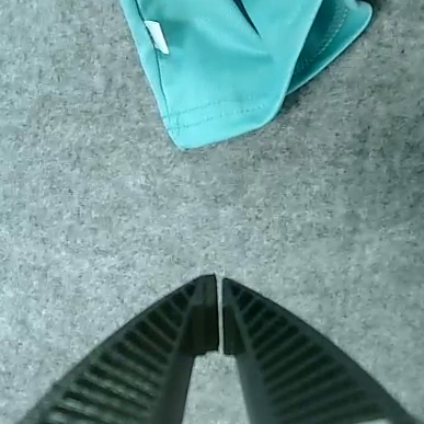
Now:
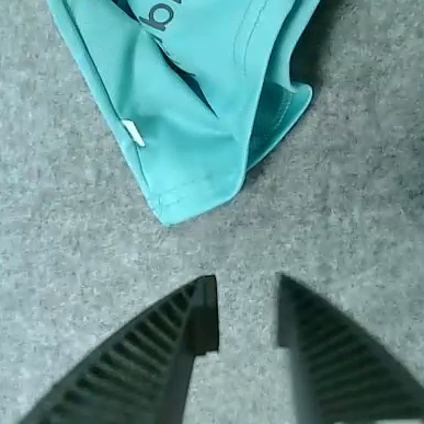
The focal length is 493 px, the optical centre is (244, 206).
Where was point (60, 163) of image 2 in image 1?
[65, 66]
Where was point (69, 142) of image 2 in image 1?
[78, 43]
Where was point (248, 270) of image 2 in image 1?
[266, 209]
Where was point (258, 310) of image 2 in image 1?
[272, 253]
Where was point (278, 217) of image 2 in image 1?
[308, 155]
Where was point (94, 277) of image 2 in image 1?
[93, 198]
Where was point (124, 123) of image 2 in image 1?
[148, 25]
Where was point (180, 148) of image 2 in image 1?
[207, 63]
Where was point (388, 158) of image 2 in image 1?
out of view
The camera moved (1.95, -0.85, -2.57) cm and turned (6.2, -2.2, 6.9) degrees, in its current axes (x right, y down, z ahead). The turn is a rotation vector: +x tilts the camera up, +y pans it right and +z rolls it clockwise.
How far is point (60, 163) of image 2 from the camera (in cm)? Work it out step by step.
Same point in image 1: (65, 66)
Lens distortion: small
Without the rotation = (65, 66) rotated by (-6.2, 2.2, -6.9) degrees = (78, 144)
Parallax in y = 144 − 163 = -19 px
Pixels from centre = 144 − 206 = -62 px
Depth = (focal length × move down − pixels from centre × move ahead) / parallax = (493 × (-0.85) − (-62) × (-2.57)) / (-19) = (-419.05 − 159.34) / (-19) = -578.39 / (-19) = 30.4 cm
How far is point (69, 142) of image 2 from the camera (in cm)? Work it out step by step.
Same point in image 1: (78, 43)
Lens distortion: small
Without the rotation = (78, 43) rotated by (-6.2, 2.2, -6.9) degrees = (88, 121)
Parallax in y = 121 − 142 = -21 px
Pixels from centre = 121 − 206 = -85 px
Depth = (focal length × move down − pixels from centre × move ahead) / parallax = (493 × (-0.85) − (-85) × (-2.57)) / (-21) = (-419.05 − 218.45) / (-21) = -637.5 / (-21) = 30.4 cm
